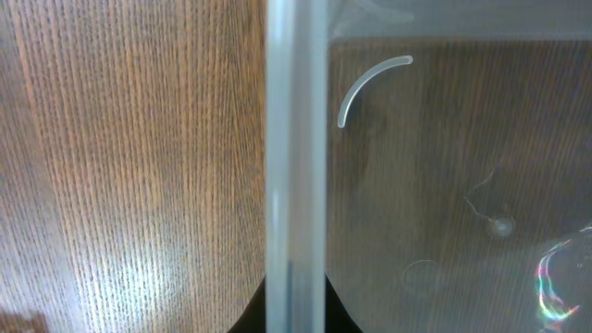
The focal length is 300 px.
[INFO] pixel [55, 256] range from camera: 151 mm.
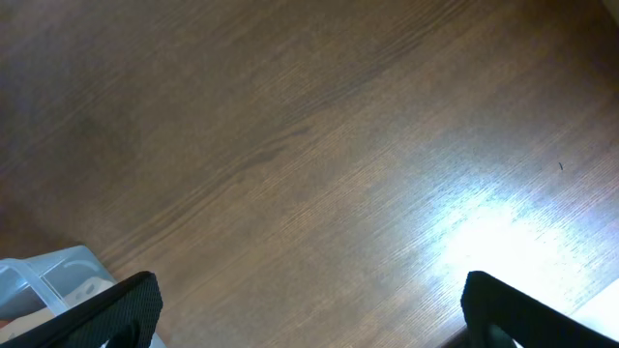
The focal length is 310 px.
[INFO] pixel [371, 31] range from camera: 370 mm.
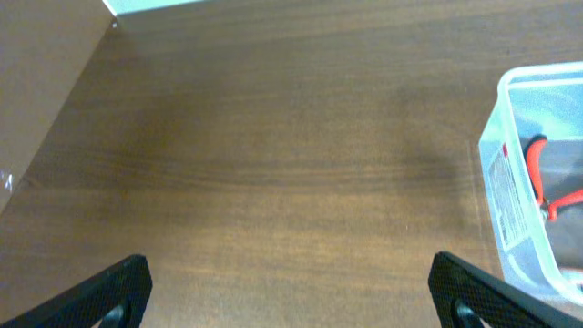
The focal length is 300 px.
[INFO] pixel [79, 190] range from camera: 432 mm.
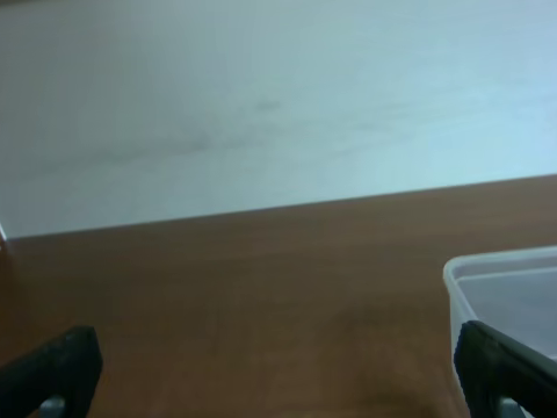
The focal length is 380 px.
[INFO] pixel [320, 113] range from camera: 585 mm.
